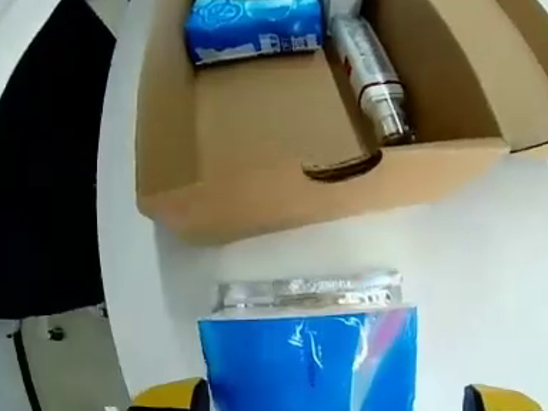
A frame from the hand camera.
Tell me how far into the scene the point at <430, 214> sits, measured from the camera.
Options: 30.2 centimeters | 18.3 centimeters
18.3 centimeters
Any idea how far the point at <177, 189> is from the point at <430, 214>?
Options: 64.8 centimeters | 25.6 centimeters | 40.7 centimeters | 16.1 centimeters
16.1 centimeters
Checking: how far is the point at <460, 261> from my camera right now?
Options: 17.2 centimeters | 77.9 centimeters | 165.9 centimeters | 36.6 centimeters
17.2 centimeters
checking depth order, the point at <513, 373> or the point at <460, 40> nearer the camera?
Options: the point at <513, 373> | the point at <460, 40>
the point at <460, 40>
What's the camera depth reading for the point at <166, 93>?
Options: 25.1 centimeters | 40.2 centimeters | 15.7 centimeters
15.7 centimeters
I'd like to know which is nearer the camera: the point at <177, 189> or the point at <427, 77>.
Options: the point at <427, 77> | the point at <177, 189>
the point at <177, 189>
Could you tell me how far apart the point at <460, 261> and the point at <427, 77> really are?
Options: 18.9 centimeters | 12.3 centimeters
12.3 centimeters
